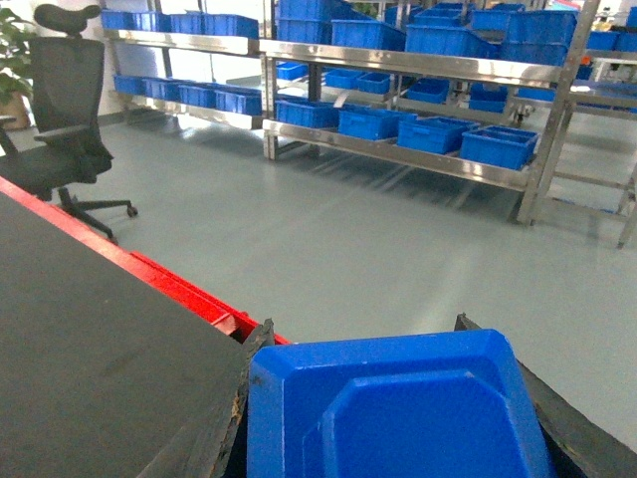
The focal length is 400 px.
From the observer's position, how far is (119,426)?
35.8cm

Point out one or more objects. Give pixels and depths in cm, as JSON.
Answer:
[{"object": "black belt table", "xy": [101, 340], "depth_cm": 44.9}]

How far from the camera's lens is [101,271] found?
1.857ft

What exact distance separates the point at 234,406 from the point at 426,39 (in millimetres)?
2581

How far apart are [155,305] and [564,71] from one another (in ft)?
7.62

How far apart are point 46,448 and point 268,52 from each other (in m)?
2.90

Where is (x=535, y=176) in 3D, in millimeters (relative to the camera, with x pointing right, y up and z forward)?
(1223, 426, 2342)

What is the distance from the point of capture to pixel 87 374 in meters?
0.41

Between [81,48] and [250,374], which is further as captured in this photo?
[81,48]

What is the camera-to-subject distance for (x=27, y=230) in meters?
0.66

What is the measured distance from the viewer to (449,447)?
0.06 metres

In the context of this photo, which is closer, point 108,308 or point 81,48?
point 108,308

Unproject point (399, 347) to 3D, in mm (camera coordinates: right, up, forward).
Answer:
(12, -16, 67)

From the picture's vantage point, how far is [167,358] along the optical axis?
429mm

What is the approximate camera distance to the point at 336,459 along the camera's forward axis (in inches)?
2.21

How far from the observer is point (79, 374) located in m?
0.41

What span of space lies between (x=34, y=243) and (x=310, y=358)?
2.381 ft

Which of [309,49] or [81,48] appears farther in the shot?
[309,49]
